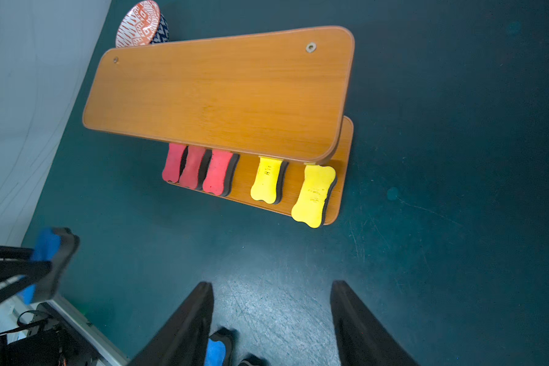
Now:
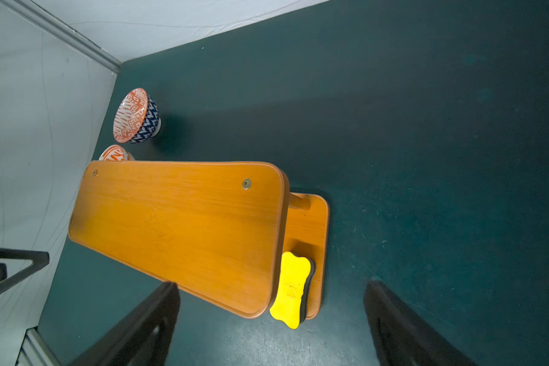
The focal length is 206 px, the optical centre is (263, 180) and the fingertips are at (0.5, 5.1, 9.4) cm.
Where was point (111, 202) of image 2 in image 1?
[140, 86]
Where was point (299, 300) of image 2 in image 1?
[322, 203]
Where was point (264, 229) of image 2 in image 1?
[331, 84]
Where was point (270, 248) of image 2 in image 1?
[337, 100]
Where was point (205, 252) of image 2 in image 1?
[260, 114]
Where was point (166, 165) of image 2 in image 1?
[210, 42]
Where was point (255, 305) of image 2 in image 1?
[320, 150]
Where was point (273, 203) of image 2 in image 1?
[341, 61]
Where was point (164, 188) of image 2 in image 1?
[208, 64]
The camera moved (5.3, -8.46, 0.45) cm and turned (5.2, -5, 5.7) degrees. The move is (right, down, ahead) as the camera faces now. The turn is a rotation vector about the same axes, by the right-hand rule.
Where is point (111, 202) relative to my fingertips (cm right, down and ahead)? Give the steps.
Match in image 1: (140, 86)
Lens distortion: small, but non-square pixels can throw off triangulation
Estimated depth ≈ 23.4 cm
Right of the camera = (x - centre x) · depth / focal length = (111 - 263) · 23.4 / 206 = -17.3 cm
Down from the camera = (y - centre y) · depth / focal length = (202 - 180) · 23.4 / 206 = 2.5 cm
Offset = (right, down, depth) - fingertips = (-17.3, 2.5, 23.4) - (0.5, 5.1, 9.4) = (-17.8, -2.6, 14.0) cm
Between the fingers? no
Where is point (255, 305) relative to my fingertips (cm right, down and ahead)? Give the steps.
Match in image 1: (320, 150)
Lens distortion: small, but non-square pixels can throw off triangulation
Estimated depth ≈ 13.1 cm
Right of the camera ≈ -0.5 cm
Down from the camera ≈ 7.4 cm
Offset = (right, down, depth) - fingertips = (-0.5, 7.4, 13.1) - (0.5, 5.1, 9.4) = (-1.0, 2.3, 3.7) cm
Between the fingers? no
